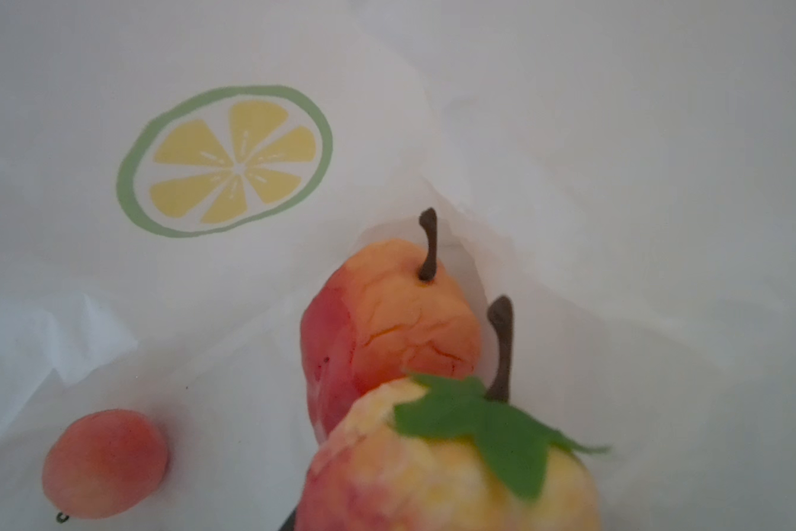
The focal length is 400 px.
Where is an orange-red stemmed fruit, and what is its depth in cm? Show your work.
Position in the image: (108, 458)
Opposite edges: (81, 418), (126, 509)
Span in pixels = √((126 − 81)² + (509 − 418)²) = 102 px
Actual span ≈ 3.5 cm
Distance from the camera = focal length × actual span ÷ span in pixels = 400 × 3.5 ÷ 102 = 13.7 cm
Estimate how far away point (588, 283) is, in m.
0.13
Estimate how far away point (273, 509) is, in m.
0.15
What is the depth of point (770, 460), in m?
0.11
